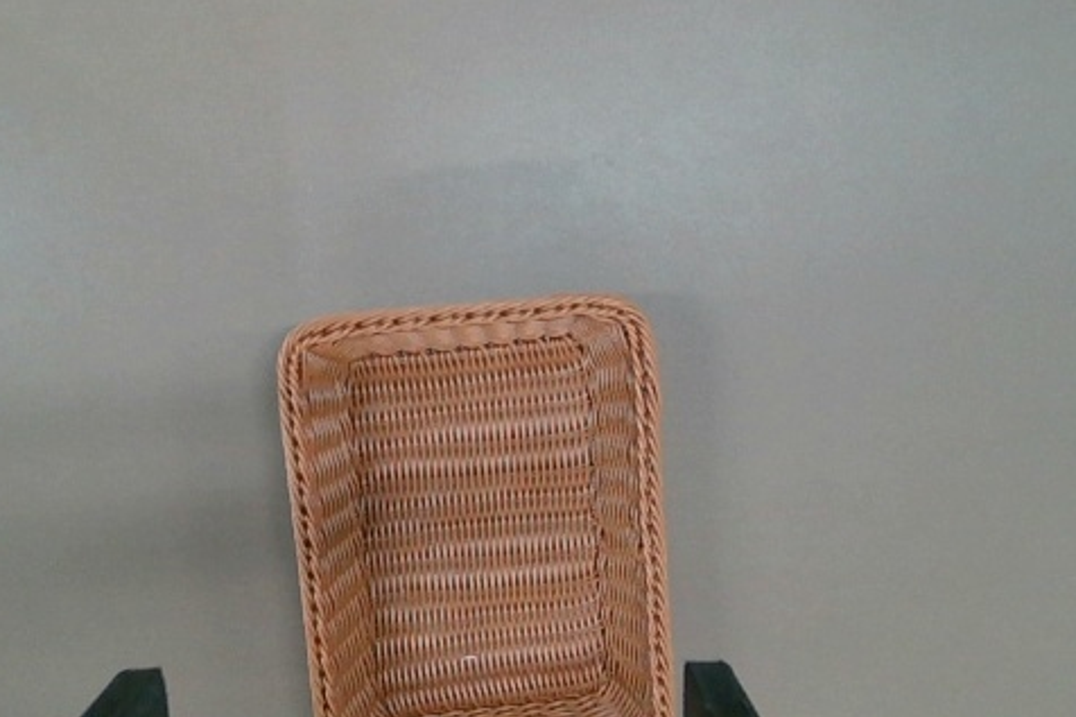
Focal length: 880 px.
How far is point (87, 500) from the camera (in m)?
0.638
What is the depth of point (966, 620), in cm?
64.8
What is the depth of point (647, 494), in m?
0.576
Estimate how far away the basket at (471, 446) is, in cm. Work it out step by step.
Actual size ~ 24.0 cm
Opposite edges: (300, 565), (660, 535)
Size in pixels = sqrt((660 - 300)**2 + (565 - 535)**2) = 361 px
Distance = focal length * actual size / size in pixels = 880 * 24.0 / 361 = 58.5 cm
